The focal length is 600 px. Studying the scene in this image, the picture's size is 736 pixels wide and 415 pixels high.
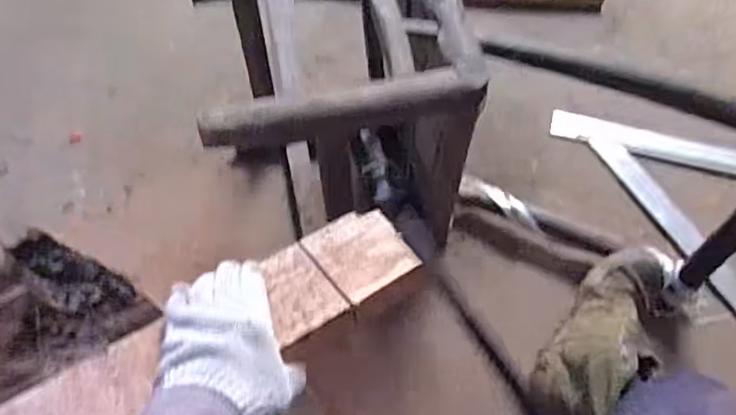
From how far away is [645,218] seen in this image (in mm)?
967

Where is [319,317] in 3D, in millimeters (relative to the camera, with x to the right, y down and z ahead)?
(-44, 97, 538)

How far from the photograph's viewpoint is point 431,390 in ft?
2.728

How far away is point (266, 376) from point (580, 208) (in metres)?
0.667

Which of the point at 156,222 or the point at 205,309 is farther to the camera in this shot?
the point at 156,222

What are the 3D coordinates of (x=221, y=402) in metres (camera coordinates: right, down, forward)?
(-0.108, 0.143, 0.443)

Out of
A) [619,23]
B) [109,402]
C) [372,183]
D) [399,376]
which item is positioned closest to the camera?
[109,402]

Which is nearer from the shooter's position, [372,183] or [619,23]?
[372,183]

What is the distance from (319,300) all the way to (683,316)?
618 millimetres

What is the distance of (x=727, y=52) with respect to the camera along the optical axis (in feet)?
3.789

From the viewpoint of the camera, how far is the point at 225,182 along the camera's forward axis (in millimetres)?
985

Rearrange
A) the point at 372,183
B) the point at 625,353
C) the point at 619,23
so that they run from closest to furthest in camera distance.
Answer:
the point at 625,353 < the point at 372,183 < the point at 619,23

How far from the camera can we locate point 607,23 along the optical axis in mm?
1182

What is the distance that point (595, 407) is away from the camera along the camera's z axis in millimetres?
747

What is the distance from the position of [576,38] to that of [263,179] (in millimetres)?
689

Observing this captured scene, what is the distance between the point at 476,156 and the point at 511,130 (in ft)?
0.292

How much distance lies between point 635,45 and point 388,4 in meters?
0.680

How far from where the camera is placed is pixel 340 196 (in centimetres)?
79.3

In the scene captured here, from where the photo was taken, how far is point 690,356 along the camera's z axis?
889 mm

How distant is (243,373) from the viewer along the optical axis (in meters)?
0.473

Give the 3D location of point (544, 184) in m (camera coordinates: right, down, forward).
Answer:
(0.290, -0.039, 1.003)

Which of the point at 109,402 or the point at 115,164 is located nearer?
the point at 109,402

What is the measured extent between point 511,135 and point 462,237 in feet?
0.797
